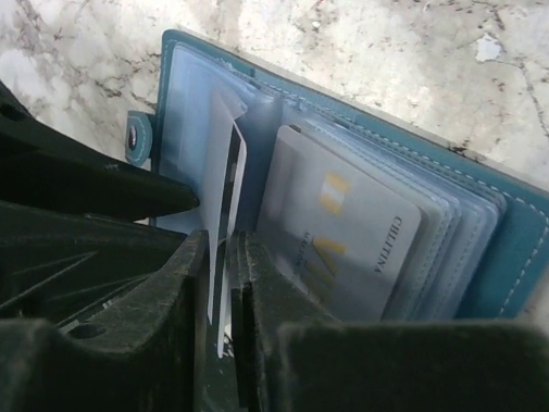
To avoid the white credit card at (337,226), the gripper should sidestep left.
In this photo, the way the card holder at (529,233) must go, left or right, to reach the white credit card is left.
